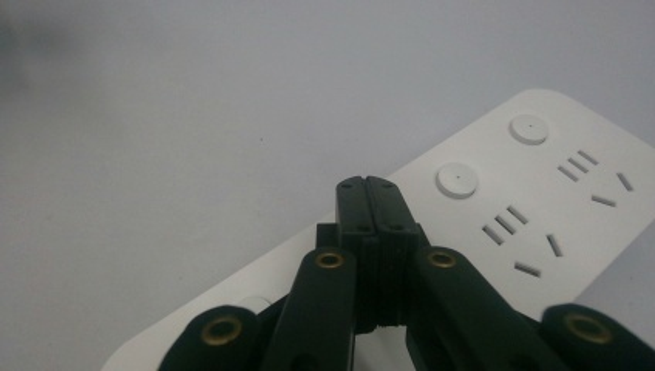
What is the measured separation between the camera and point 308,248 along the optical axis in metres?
0.102

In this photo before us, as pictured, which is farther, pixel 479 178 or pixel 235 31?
pixel 235 31

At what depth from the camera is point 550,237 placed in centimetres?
10.9

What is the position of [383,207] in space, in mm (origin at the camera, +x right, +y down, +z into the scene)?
(15, 5, 85)

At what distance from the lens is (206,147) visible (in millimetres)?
174

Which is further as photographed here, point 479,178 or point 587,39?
point 587,39

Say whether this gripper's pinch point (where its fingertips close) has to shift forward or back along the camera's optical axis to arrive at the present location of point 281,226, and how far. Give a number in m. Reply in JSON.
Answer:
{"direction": "forward", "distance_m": 0.036}

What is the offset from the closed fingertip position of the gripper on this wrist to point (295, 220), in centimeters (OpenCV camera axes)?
(-2.3, 0.7, 3.7)

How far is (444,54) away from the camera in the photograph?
8.34 inches

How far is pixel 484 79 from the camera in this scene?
19.8 centimetres

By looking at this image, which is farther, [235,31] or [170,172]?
[235,31]

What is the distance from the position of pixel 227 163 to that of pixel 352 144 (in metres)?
0.064

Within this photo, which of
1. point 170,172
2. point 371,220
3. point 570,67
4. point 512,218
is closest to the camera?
point 371,220

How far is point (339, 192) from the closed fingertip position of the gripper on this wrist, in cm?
1.9

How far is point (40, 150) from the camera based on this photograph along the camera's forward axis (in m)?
0.175

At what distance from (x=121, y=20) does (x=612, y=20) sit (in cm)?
34.4

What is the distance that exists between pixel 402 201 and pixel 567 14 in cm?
24.1

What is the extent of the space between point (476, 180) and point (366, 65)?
0.117m

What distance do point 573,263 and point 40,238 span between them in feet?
0.685

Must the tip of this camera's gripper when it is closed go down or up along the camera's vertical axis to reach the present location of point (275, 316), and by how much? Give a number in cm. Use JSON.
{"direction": "down", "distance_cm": 1.8}

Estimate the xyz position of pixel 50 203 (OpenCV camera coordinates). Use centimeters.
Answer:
(-13.1, 0.8, 15.7)

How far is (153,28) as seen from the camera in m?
0.235

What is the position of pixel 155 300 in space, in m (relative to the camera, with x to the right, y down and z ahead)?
(-0.068, 0.045, 0.132)

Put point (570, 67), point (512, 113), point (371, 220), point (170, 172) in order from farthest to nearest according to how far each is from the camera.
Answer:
point (570, 67) > point (170, 172) > point (512, 113) > point (371, 220)

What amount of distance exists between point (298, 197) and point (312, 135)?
0.038 m

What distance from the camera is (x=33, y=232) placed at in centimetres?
14.9

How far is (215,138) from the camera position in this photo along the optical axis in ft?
0.582
